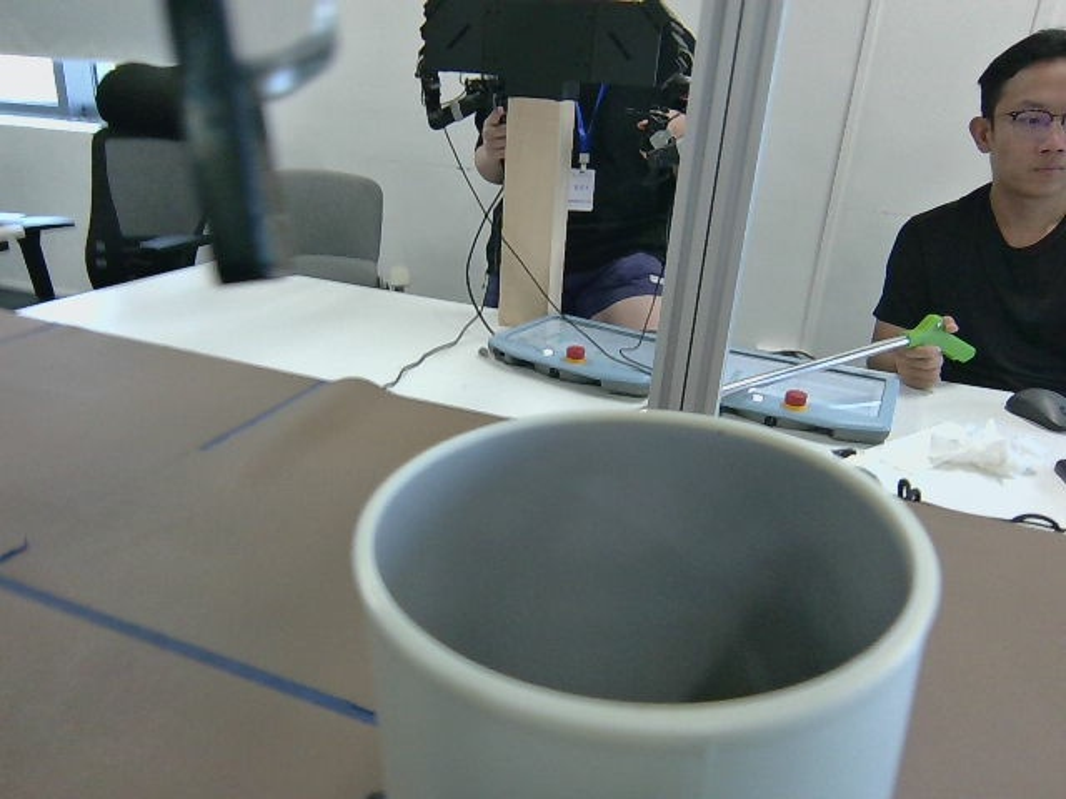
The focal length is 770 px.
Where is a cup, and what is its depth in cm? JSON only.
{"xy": [652, 734], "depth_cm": 11.1}
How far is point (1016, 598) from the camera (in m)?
0.553
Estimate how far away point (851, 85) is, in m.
2.229
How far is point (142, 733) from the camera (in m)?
0.398
